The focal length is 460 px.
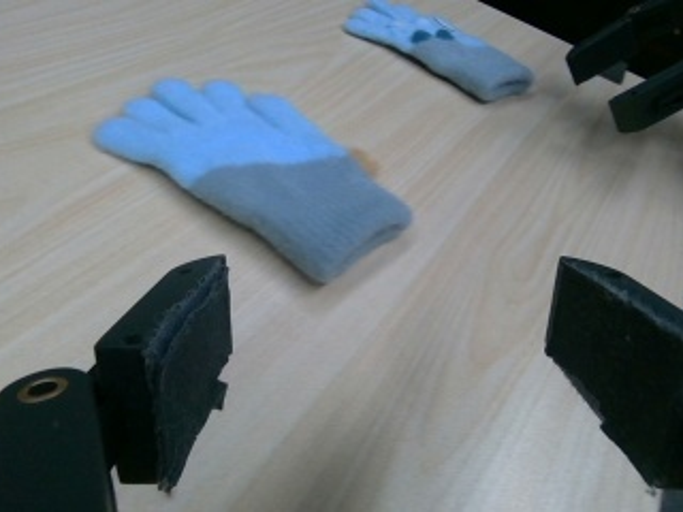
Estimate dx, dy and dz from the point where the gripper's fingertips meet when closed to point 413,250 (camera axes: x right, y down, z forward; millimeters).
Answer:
(18, -9, 80)

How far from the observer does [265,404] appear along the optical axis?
0.14 meters

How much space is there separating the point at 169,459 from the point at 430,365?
0.342 ft

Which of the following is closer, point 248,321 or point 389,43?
point 248,321

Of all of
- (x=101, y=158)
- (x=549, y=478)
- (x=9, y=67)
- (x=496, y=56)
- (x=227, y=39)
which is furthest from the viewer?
(x=496, y=56)

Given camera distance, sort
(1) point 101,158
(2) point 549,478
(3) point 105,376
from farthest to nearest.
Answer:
(1) point 101,158, (2) point 549,478, (3) point 105,376

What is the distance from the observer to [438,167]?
23.5 centimetres

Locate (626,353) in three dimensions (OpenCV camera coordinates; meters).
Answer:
(0.047, 0.016, 0.076)

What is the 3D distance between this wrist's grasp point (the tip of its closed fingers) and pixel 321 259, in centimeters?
5.3

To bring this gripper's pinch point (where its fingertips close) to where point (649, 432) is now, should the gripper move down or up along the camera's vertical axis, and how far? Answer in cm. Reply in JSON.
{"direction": "down", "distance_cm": 2.1}

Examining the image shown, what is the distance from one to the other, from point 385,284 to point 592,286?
9.8cm

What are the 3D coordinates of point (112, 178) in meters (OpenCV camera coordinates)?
(-0.092, -0.031, 0.185)

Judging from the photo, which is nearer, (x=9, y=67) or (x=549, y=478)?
(x=549, y=478)

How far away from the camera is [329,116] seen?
24.6 centimetres

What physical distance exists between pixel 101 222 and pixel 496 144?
20.6 centimetres

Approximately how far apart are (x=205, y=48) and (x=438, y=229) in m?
0.17

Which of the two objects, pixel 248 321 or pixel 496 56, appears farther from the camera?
pixel 496 56

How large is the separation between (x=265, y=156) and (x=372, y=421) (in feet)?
0.38

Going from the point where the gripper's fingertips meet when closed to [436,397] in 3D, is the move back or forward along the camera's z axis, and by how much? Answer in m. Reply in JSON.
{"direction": "forward", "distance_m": 0.038}

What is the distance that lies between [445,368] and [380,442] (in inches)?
1.42

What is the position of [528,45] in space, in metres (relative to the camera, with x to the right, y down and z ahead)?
(0.153, -0.172, 0.373)

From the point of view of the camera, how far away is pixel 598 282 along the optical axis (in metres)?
0.08

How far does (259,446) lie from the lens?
130 millimetres

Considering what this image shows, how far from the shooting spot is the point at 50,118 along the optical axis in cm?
20.0

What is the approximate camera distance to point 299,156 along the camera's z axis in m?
0.20

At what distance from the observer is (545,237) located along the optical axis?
215 millimetres

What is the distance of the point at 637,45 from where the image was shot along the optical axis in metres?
0.28
